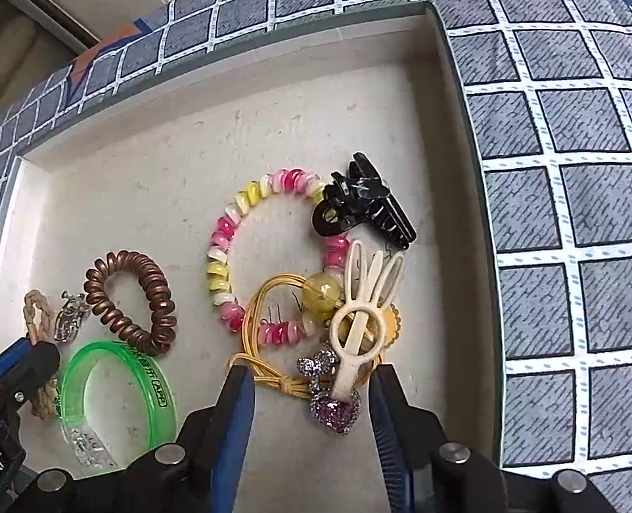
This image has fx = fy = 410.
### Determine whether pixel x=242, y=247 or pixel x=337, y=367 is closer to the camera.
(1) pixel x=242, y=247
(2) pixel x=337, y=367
(2)

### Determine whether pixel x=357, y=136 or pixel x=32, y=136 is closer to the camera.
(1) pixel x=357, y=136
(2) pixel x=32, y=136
(1)

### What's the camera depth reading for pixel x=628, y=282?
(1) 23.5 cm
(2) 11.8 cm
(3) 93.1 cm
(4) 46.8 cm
(2)

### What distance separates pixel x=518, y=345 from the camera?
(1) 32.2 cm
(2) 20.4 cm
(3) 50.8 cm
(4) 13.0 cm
(4)

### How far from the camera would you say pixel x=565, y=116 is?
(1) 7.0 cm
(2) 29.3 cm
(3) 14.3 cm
(3)

